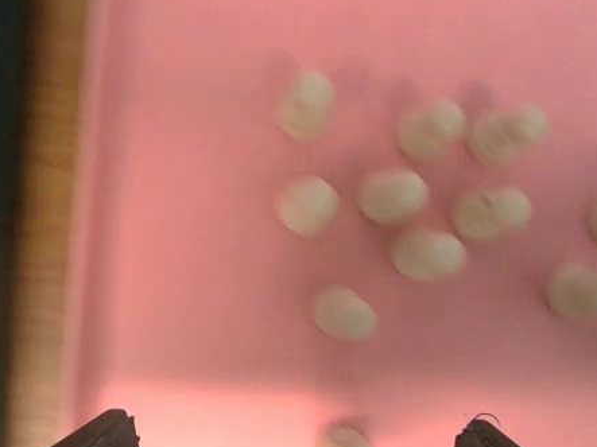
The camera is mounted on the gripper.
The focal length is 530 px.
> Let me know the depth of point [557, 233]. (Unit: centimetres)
17.9cm
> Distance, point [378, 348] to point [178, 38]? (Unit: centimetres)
11.7cm
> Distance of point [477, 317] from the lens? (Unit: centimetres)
17.4cm
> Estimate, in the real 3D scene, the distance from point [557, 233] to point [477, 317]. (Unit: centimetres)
4.0cm
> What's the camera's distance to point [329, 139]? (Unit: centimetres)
17.2cm
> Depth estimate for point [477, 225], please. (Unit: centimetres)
16.4cm
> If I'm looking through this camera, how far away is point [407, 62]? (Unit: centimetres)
17.7cm
